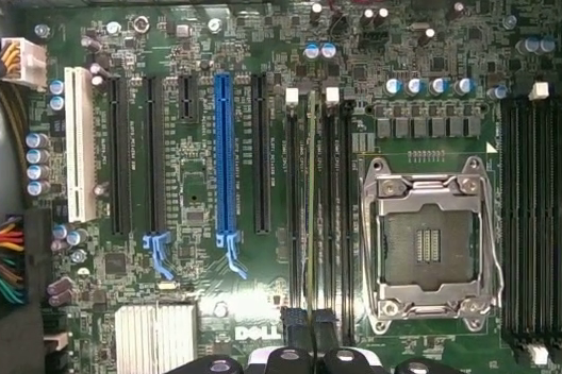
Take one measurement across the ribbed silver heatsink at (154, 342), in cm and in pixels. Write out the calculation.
Actual size ≈ 4.5 cm
Opposite edges: (116, 344), (197, 341)
Apparent size = √((197 - 116)² + (344 - 341)²) = 81 px
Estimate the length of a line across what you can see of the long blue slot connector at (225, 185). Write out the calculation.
Actual size ≈ 10.9 cm
Opposite edges: (217, 74), (232, 270)
Apparent size = √((232 - 217)² + (270 - 74)²) = 197 px
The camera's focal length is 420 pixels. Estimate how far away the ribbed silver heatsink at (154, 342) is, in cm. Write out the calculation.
Depth = focal length · actual size / apparent size = 420 · 4.5 / 81 = 23.3 cm
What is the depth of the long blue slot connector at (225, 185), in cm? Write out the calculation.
Depth = focal length · actual size / apparent size = 420 · 10.9 / 197 = 23.2 cm
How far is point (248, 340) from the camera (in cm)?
24.6
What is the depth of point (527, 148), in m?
0.240
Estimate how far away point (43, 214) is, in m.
0.237
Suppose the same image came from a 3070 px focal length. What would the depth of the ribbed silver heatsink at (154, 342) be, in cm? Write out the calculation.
Depth = focal length · actual size / apparent size = 3070 · 4.5 / 81 = 170.6 cm
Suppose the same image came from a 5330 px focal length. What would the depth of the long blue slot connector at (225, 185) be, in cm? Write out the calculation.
Depth = focal length · actual size / apparent size = 5330 · 10.9 / 197 = 294.9 cm
